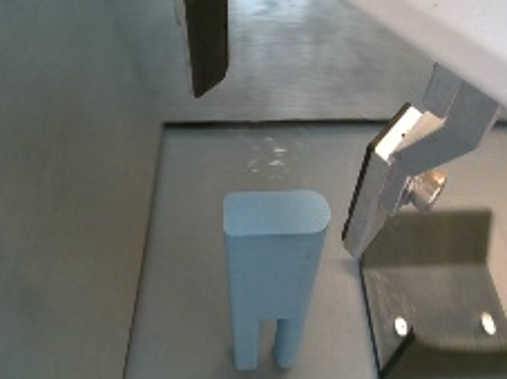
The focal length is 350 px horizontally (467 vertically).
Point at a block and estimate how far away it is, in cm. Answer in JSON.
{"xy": [273, 241], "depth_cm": 17.2}
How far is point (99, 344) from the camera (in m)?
0.270
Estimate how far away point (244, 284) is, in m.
0.198
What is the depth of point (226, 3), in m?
0.154
